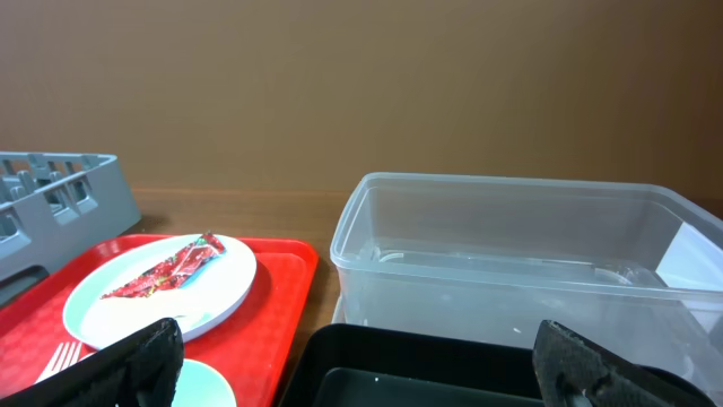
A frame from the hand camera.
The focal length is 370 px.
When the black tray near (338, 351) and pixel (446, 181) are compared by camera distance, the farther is pixel (446, 181).
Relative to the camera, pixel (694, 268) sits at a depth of 309 mm.
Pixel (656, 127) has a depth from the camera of 535 mm.
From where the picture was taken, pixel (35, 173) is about 557 mm away.
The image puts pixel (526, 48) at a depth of 510 mm.
